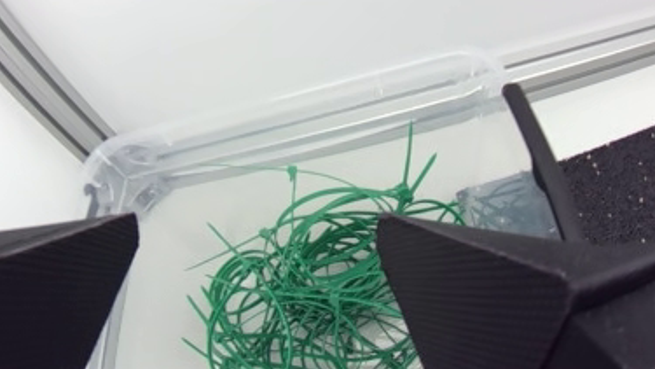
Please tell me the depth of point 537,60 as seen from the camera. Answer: About 36.0 cm.
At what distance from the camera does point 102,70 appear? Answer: Somewhere near 34.3 cm.
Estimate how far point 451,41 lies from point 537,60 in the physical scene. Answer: I get 9.9 cm.
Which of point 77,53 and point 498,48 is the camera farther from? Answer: point 498,48
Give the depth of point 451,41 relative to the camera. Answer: It's 36.1 cm away.
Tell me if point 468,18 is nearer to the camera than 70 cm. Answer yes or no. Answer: Yes
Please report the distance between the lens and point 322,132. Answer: Estimated at 39.2 cm.
